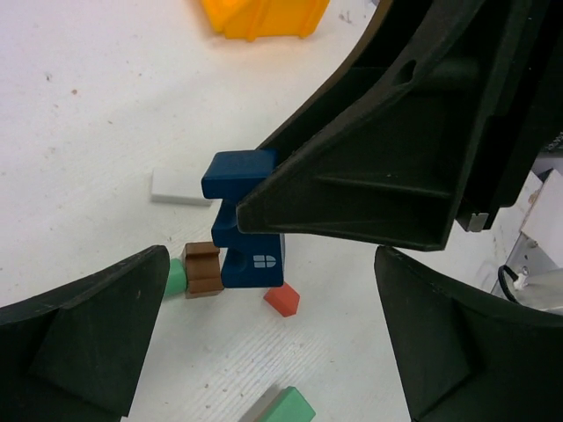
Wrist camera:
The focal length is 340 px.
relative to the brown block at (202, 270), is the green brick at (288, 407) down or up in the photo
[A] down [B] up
A

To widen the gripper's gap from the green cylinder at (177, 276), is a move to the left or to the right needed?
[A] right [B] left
A

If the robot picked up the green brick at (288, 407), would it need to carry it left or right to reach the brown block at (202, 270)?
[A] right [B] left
B

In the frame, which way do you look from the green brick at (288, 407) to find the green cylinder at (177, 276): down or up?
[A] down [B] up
B

